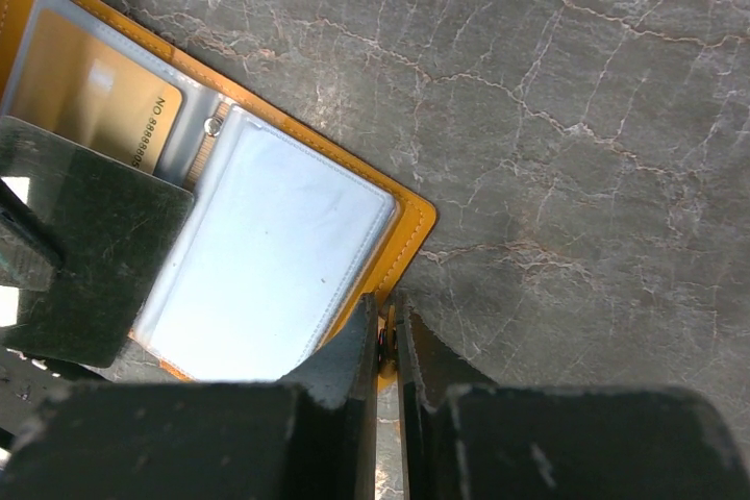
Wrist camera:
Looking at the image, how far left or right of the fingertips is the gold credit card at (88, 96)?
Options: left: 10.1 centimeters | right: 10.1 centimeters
left: 10.1 centimeters
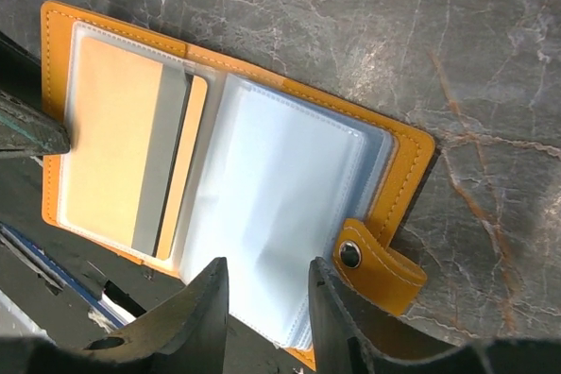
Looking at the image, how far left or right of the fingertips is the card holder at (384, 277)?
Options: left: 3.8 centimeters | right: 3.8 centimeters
right: 3.8 centimeters
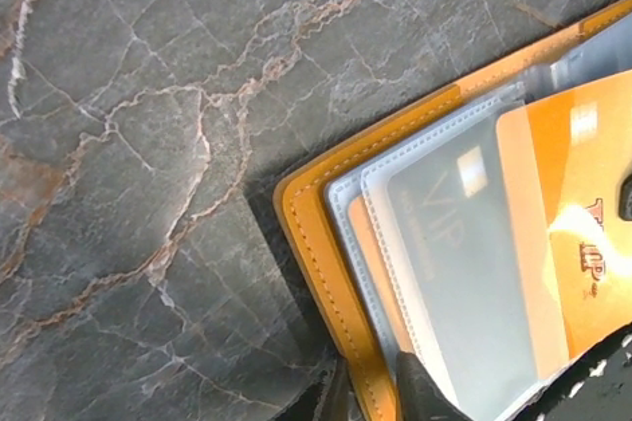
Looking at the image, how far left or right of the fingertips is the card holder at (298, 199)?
Left: 1.5 centimeters
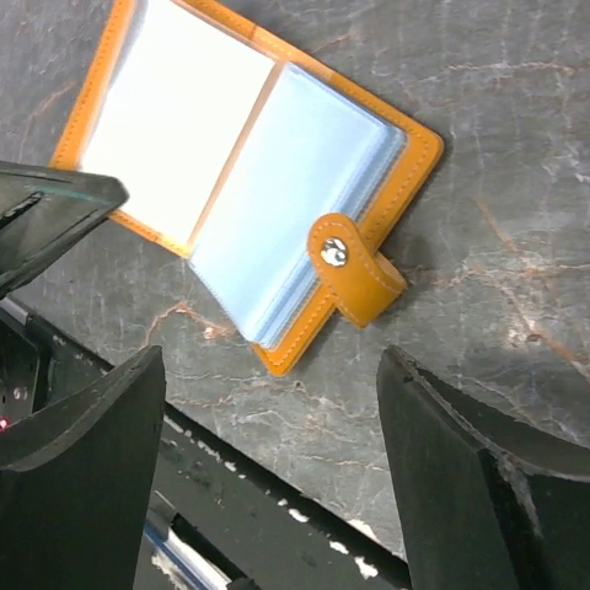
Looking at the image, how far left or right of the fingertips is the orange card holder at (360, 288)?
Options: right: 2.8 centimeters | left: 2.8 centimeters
right: 2.8 centimeters
